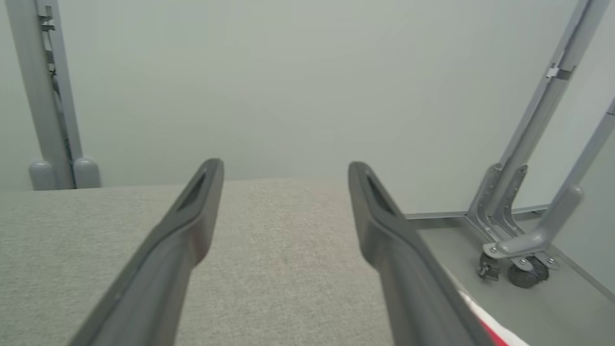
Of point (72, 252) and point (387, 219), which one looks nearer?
point (387, 219)

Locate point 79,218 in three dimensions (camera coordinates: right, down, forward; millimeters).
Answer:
(-218, 44, 292)

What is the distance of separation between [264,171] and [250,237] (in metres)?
0.368

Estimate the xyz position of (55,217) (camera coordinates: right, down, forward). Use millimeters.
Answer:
(-240, 43, 289)

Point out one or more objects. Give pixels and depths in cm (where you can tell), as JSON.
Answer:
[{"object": "caster", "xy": [519, 274]}, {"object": "vertical metal post", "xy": [36, 72], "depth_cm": 45.1}]

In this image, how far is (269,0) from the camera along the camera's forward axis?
491 mm

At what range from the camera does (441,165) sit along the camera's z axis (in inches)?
30.03

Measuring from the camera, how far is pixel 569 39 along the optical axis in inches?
25.43

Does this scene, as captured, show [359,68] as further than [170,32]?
Yes

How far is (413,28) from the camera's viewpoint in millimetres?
563

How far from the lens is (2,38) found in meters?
0.414

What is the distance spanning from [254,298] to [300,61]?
1.390 feet

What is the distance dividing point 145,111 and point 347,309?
18.48 inches

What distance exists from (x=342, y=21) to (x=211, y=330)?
1.632ft

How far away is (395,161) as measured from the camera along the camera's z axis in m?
0.724

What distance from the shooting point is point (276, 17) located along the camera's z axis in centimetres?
50.4

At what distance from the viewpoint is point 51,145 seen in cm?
51.2

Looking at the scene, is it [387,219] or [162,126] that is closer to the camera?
[387,219]
